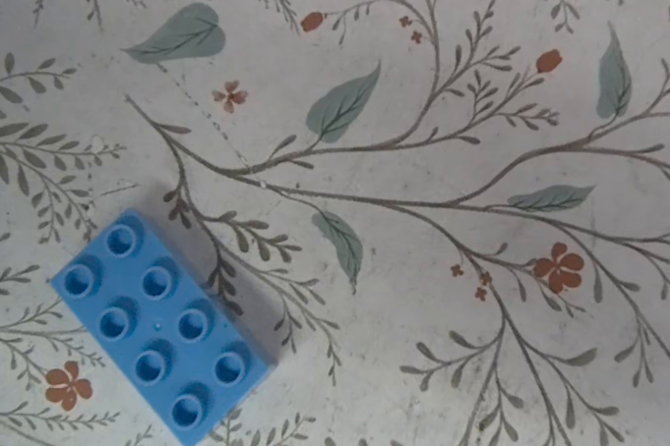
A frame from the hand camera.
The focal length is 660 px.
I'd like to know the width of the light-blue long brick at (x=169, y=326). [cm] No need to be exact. roughly 3 cm
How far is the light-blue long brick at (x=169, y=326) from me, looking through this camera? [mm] roughly 198 mm
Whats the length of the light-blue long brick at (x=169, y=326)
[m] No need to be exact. roughly 0.06 m
